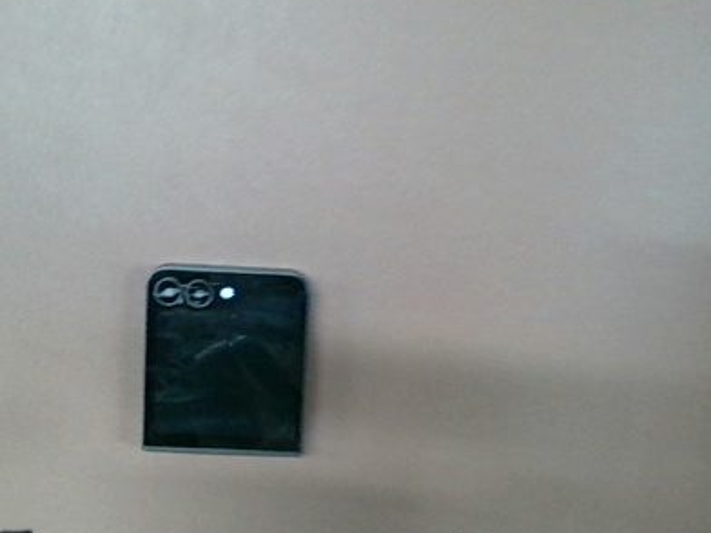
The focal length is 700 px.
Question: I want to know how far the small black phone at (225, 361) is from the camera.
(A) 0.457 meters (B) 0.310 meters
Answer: B

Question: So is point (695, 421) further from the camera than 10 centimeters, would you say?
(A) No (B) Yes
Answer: B

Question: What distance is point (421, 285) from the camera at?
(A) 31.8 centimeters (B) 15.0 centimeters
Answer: A

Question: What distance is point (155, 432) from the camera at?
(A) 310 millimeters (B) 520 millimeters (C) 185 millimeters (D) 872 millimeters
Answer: A

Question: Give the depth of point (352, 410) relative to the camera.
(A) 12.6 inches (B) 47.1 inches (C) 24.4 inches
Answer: A

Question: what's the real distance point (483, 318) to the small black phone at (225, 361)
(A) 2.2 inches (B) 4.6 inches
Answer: B

